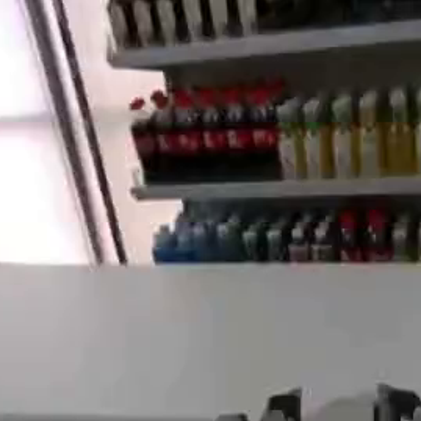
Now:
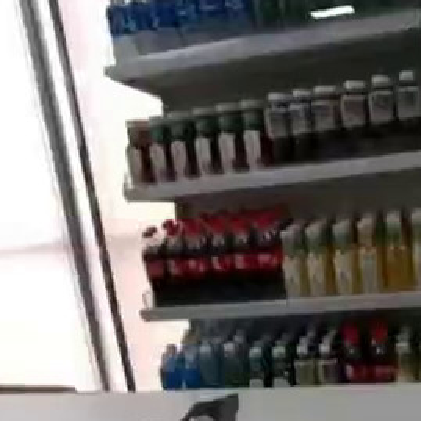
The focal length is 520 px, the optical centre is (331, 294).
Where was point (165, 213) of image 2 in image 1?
[153, 83]
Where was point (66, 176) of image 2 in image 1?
[45, 40]
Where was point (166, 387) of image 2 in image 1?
[159, 264]
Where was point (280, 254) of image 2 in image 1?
[276, 132]
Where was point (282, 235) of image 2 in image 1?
[279, 111]
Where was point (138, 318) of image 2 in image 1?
[128, 196]
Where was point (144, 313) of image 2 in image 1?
[135, 191]
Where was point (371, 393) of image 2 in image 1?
[364, 274]
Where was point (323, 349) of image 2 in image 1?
[318, 234]
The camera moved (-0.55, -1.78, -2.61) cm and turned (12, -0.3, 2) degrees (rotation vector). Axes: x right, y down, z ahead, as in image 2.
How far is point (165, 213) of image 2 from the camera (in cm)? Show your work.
In image 1: (153, 83)
Lens distortion: small
Without the rotation = (153, 83) rotated by (-12, 0.3, -2) degrees = (161, 208)
Disparity in y = 208 − 213 = -5 px, too small to triangulate
Depth by eye ≈ 209.6 cm
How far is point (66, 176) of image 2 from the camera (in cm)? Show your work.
In image 1: (45, 40)
Lens distortion: too large to triangulate
Depth by eye ≈ 217.2 cm
